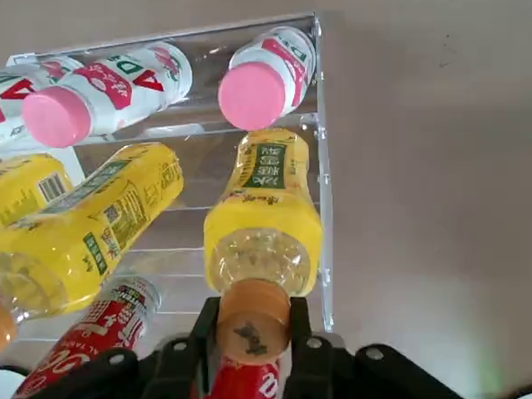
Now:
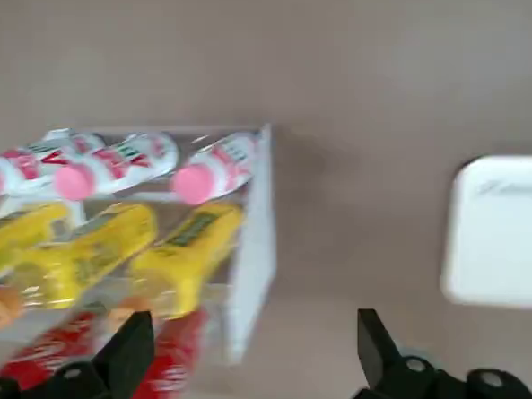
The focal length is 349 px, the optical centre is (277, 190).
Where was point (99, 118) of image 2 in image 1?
[74, 32]
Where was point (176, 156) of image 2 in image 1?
[191, 74]
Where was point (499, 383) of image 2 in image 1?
on the gripper
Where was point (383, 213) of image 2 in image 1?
[479, 124]
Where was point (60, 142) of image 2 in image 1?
[25, 68]
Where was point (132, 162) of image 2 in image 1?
[136, 83]
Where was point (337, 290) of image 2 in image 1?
[412, 227]
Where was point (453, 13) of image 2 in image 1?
out of view
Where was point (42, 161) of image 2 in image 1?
[3, 97]
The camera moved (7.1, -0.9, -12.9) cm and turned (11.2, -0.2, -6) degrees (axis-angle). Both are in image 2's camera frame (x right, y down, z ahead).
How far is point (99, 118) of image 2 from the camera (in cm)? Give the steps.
Match in image 1: (74, 32)
Lens distortion: small
Corrected for the turn = (74, 32) rotated by (-11.2, 0.2, 6) degrees = (103, 90)
Shift in y = 90 - 118 = -28 px
Pixels from centre = 90 - 190 = -100 px
Depth = (focal length × move down - pixels from centre × move ahead) / shift = (349 × (-0.9) - (-100) × (-12.9)) / (-28) = (-314.1 - 1290) / (-28) = -1604.1 / (-28) = 57.3 cm
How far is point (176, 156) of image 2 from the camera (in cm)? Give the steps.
Match in image 1: (191, 74)
Lens distortion: small
Corrected for the turn = (191, 74) rotated by (-11.2, 0.2, 6) degrees = (205, 138)
Shift in x = 205 - 176 = 29 px
Pixels from centre = 205 - 277 = -72 px
Depth = (focal length × move right - pixels from centre × move ahead) / shift = (349 × 7.1 - (-72) × (-12.9)) / 29 = (2477.9 - 928.8) / 29 = 1549.1 / 29 = 53.4 cm
